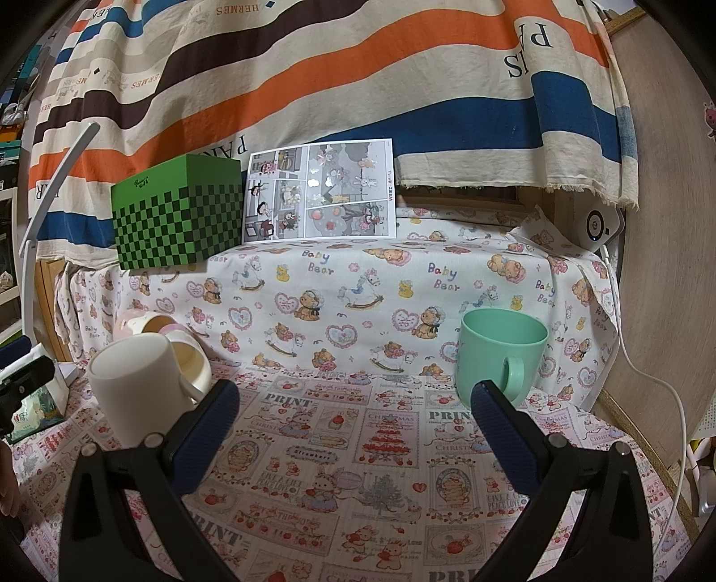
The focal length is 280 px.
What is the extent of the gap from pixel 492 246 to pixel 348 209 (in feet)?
0.657

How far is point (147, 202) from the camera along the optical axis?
0.257 metres

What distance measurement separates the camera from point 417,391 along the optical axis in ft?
0.947

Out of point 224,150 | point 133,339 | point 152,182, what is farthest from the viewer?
point 224,150

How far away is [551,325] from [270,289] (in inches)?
12.88

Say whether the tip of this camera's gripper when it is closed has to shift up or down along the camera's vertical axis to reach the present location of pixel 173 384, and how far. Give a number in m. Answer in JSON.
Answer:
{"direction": "down", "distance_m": 0.020}

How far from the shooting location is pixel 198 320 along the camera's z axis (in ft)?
1.103

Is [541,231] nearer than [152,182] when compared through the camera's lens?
No

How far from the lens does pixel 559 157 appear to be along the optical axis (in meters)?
0.165

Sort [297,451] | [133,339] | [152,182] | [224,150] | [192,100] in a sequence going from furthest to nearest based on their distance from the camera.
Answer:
[224,150] > [192,100] > [152,182] > [297,451] > [133,339]

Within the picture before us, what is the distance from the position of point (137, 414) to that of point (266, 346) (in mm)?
211

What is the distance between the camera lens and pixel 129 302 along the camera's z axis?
332mm

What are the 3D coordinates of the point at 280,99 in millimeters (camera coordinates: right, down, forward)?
(-119, -319, 333)

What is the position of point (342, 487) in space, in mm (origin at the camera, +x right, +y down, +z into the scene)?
(-11, 139, 172)

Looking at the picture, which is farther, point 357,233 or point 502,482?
point 357,233

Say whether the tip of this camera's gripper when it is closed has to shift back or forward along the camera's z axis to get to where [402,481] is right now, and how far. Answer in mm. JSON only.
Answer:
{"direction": "forward", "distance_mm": 47}

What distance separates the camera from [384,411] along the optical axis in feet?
0.854

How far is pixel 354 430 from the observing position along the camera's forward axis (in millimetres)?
233

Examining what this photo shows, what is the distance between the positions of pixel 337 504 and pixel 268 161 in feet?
1.456

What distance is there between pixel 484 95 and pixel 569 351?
33.4cm

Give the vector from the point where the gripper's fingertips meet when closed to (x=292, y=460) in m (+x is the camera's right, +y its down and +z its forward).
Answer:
(-0.054, 0.095, 0.067)

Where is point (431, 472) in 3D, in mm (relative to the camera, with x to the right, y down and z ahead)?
(59, 135, 181)

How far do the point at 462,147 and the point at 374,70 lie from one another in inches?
7.11

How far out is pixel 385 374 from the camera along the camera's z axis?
323 millimetres

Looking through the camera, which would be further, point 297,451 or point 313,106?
point 313,106

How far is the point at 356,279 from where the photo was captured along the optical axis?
28.2 cm

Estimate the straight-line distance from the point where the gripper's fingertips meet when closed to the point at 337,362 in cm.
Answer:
20.2
